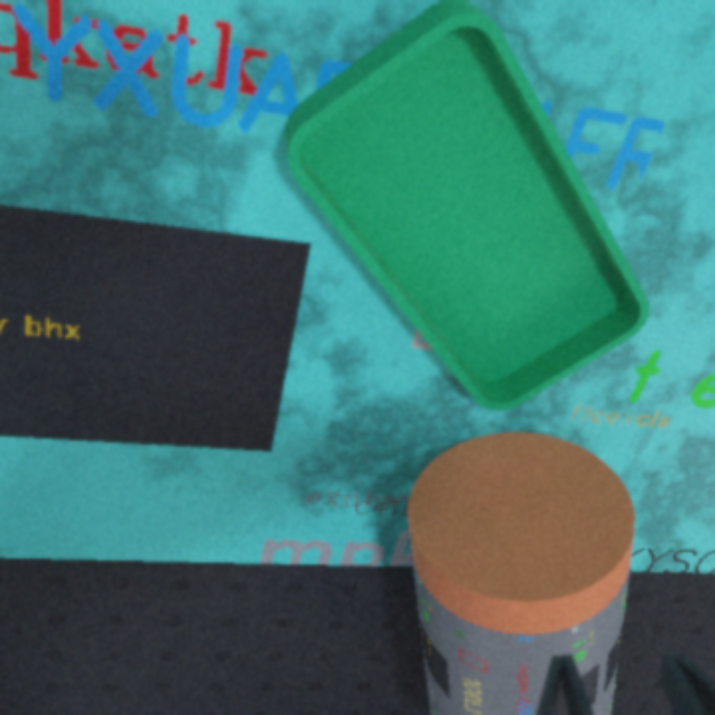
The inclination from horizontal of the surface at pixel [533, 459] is 90 deg.
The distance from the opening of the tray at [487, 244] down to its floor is 1 cm.
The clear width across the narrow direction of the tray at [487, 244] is 5 cm.
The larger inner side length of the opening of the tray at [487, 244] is 10 cm.
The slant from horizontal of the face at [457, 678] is 51 deg.
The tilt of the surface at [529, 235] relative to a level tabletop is 0 deg.
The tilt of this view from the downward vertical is 37 deg.
